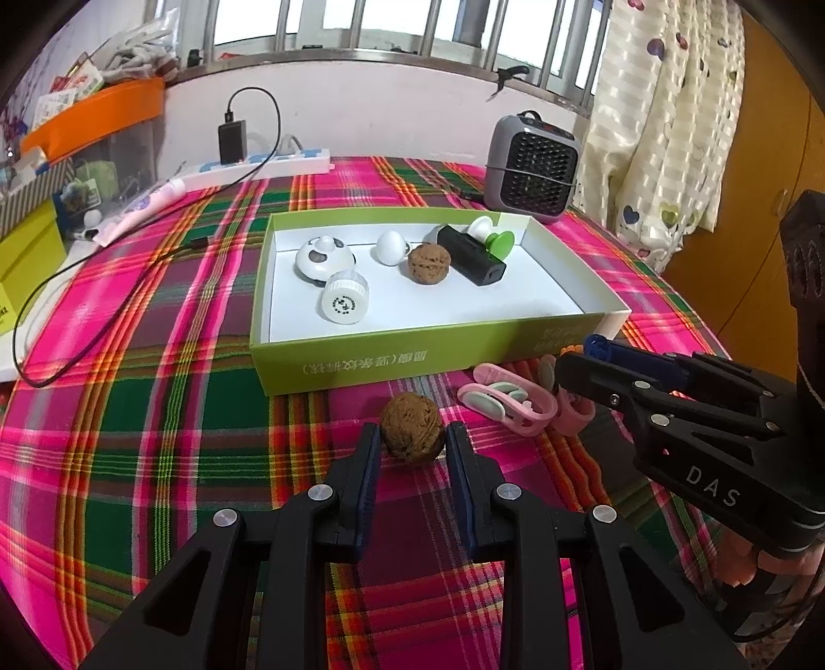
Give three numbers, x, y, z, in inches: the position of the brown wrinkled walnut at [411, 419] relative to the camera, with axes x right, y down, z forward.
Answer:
(0.0, 1.0, 4.5)
